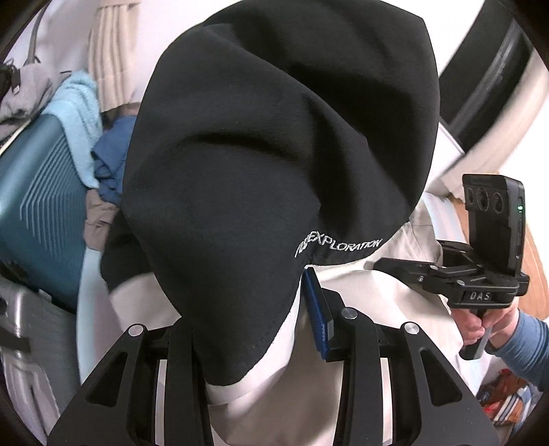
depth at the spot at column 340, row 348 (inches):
2.6
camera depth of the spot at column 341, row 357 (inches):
2.7
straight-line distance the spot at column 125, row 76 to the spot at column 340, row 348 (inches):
19.8
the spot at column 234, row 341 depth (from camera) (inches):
2.6
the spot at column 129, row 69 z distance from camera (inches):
10.2
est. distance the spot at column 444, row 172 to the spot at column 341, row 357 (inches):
55.7
